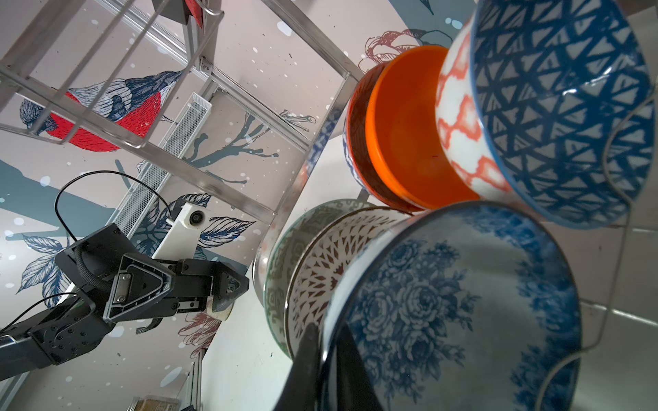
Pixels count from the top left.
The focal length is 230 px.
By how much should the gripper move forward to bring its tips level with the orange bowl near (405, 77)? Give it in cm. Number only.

12.7

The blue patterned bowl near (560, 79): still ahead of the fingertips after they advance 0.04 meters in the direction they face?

yes

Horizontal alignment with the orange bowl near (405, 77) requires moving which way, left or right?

right

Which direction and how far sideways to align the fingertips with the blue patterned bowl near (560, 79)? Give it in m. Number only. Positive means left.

-0.142

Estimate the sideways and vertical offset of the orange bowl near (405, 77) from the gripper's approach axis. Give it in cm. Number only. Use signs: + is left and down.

(-5.9, -8.8)

